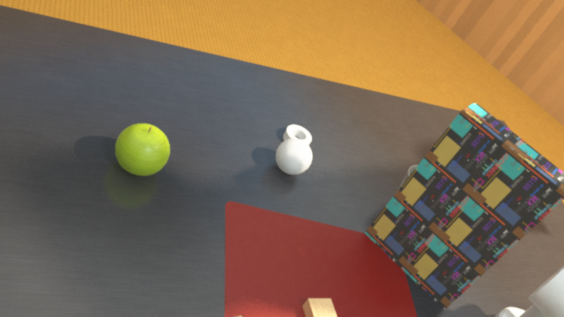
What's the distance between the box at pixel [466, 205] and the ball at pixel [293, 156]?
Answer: The distance is about 30.5 cm.
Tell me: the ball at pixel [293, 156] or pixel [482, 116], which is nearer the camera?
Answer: Pixel [482, 116] is in front.
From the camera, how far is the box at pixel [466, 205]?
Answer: Roughly 87.8 cm.
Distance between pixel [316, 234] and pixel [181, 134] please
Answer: 29.5 cm
